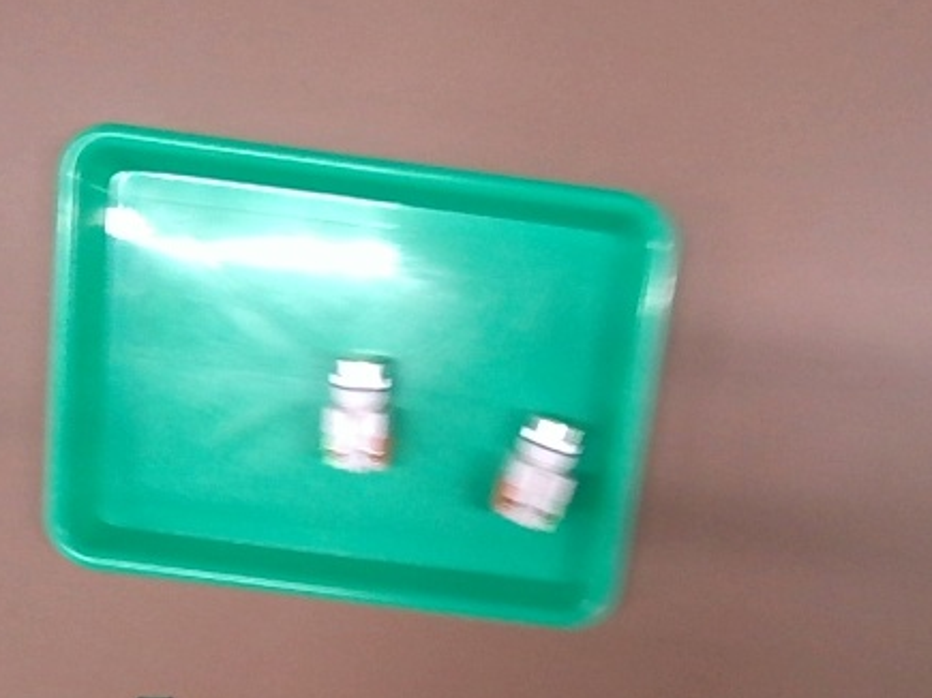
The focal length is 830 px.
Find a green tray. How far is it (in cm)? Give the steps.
Pixel: (223, 266)
Opposite edges: (51, 339), (648, 418)
Apparent span = √((648 − 51)² + (418 − 339)²) = 602 px
Actual span ≈ 34.2 cm
Distance = focal length × actual span / apparent span = 830 × 34.2 / 602 = 47.2 cm
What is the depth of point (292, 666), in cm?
52.4
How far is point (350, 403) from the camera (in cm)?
46.1
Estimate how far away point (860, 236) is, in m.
0.476
